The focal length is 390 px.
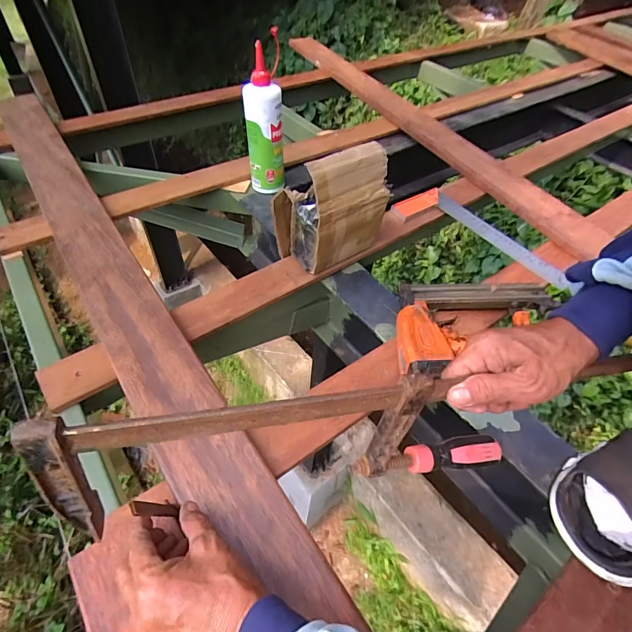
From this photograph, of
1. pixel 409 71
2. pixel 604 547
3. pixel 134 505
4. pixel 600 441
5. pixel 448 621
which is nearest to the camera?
pixel 134 505

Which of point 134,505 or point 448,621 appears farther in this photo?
point 448,621

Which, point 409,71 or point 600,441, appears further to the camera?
point 409,71

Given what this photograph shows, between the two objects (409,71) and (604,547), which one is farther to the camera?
(409,71)

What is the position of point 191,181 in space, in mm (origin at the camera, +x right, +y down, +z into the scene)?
(-242, -262, 757)

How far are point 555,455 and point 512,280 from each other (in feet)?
0.97

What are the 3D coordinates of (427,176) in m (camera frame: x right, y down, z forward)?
(0.314, -0.393, 1.100)

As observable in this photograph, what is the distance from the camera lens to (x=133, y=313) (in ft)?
1.67

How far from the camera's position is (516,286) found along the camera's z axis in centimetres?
56.4

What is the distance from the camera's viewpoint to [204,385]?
446 millimetres

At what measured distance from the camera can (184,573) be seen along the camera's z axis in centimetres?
27.2

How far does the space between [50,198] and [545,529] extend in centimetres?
90.3

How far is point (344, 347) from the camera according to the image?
0.72 metres

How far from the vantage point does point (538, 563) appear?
507 millimetres

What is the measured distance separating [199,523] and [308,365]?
257.5 cm

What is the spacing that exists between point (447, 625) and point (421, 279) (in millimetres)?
2136

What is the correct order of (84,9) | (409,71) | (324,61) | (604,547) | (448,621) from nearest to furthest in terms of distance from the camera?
1. (604,547)
2. (324,61)
3. (409,71)
4. (84,9)
5. (448,621)

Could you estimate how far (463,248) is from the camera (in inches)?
99.08

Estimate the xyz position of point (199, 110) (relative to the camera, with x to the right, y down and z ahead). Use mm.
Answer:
(-295, -520, 986)

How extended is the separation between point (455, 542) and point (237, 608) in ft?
8.25

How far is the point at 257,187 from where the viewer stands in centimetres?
76.9

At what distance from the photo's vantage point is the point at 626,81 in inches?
55.95

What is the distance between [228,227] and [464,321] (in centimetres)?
57.7
